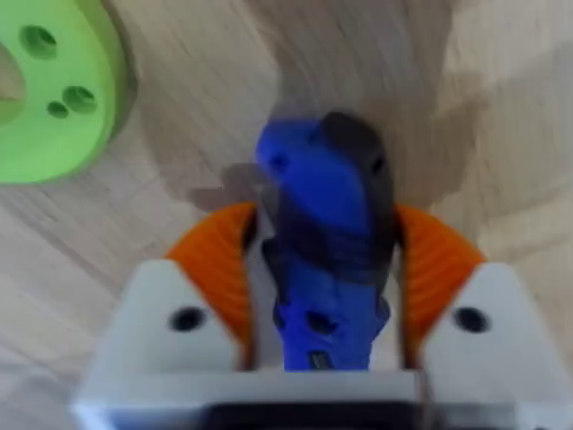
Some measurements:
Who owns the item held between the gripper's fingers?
I can't tell who owns it from the photo.
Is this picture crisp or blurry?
Blurry
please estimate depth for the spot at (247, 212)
approx. 18.3 cm
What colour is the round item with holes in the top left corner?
It is lime green.
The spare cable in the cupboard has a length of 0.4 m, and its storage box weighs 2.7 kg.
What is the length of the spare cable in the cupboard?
0.4 m
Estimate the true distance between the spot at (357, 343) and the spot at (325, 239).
approx. 5.8 cm
